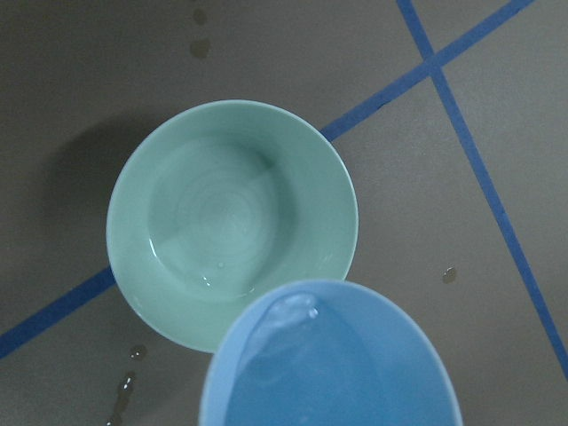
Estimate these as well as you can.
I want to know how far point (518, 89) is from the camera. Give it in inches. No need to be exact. 12 in
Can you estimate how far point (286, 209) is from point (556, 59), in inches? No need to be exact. 9 in
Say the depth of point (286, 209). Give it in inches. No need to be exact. 9 in
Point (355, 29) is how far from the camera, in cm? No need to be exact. 25 cm
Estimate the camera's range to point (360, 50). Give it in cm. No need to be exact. 25 cm
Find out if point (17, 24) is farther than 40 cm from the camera no
